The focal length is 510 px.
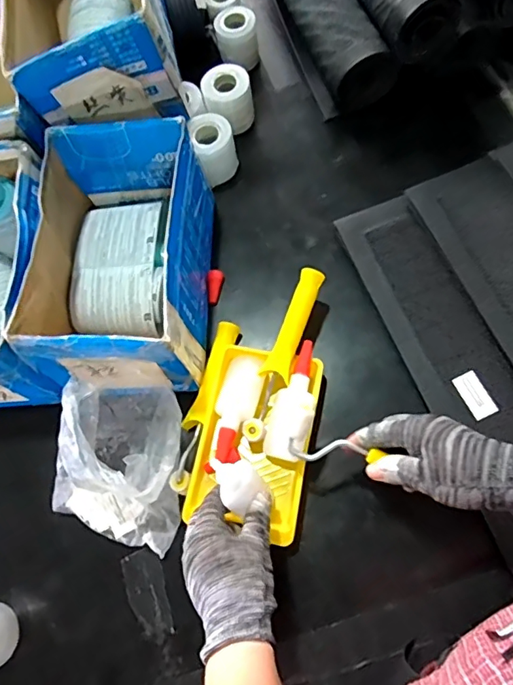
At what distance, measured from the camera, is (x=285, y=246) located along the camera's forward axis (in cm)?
65.1

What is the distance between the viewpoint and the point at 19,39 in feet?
1.836

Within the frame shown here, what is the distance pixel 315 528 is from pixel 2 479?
1.202 ft

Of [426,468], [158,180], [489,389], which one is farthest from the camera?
[158,180]

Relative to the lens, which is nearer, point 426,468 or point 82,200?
point 426,468

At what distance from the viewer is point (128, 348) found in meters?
0.481

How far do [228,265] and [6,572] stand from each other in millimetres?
442

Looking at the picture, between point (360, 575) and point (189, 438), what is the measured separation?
0.230m

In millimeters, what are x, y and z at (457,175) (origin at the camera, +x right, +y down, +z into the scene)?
(247, -205, 625)

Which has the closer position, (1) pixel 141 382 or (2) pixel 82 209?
(1) pixel 141 382

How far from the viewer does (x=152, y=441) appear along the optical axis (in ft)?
1.745

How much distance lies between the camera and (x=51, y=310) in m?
0.545

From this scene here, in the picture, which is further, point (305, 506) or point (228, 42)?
point (228, 42)

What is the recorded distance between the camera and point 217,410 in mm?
564

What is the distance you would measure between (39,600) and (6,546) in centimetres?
7.2

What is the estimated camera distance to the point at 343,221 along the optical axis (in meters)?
0.643

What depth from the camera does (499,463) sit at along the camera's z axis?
391 millimetres

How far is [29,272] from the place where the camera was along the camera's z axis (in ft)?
1.682

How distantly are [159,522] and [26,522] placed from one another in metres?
0.163

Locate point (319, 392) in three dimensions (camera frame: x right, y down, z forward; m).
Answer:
(0.071, 0.056, 0.568)

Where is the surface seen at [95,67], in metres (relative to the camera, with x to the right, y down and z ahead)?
(-0.171, -0.292, 0.540)

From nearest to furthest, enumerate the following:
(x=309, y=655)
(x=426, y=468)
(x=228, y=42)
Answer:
(x=426, y=468) < (x=309, y=655) < (x=228, y=42)
